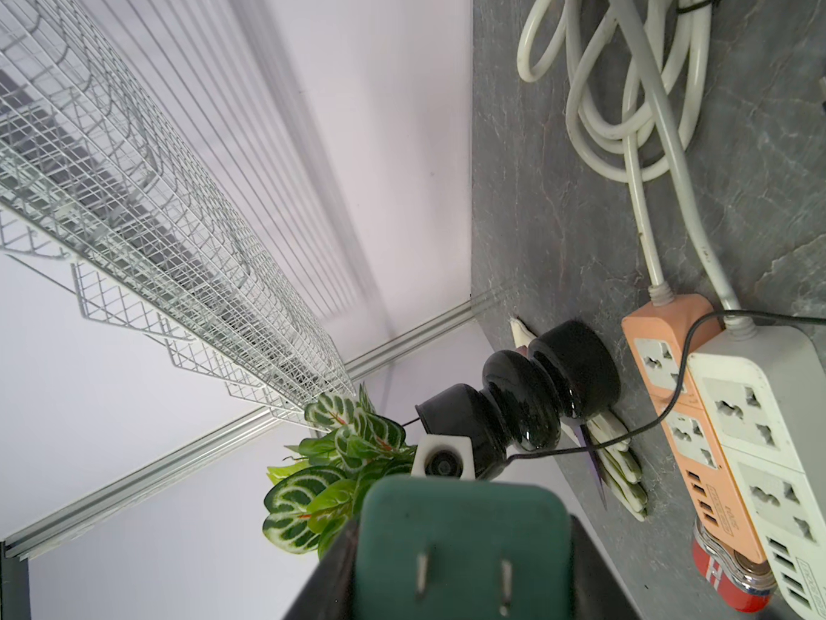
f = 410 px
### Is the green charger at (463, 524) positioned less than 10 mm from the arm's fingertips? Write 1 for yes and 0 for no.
0

